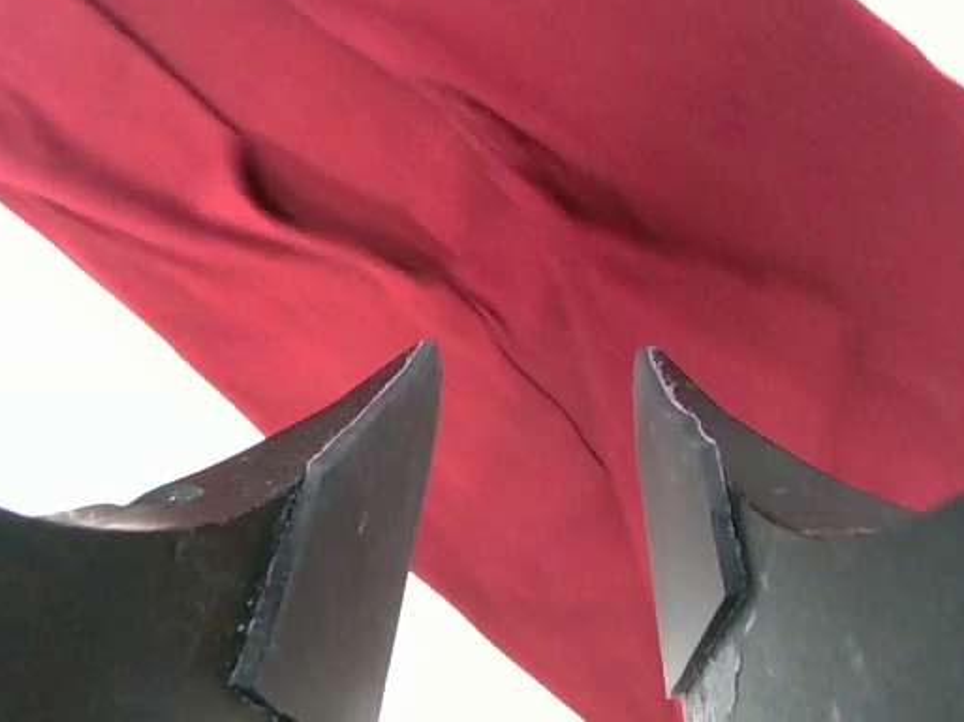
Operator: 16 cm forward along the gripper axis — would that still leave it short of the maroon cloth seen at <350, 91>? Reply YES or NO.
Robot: NO.
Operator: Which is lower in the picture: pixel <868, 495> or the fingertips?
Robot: Pixel <868, 495>.
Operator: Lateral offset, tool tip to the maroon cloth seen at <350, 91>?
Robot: Left by 2.5 in.
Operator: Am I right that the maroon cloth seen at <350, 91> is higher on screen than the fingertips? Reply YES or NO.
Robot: YES.
